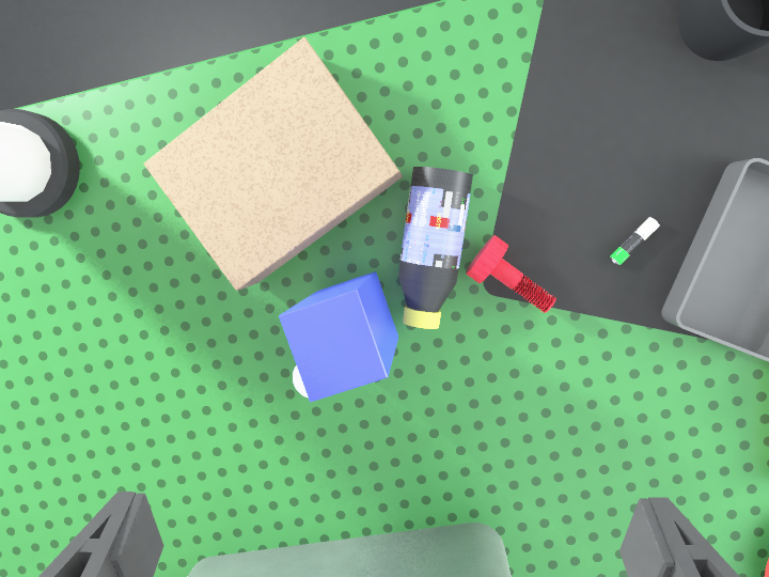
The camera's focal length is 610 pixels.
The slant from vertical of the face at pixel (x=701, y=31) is 2°.
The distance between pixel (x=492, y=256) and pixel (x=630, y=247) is 4.6 in.
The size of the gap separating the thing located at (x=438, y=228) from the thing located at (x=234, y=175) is 0.3 in.
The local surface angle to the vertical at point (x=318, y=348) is 90°.
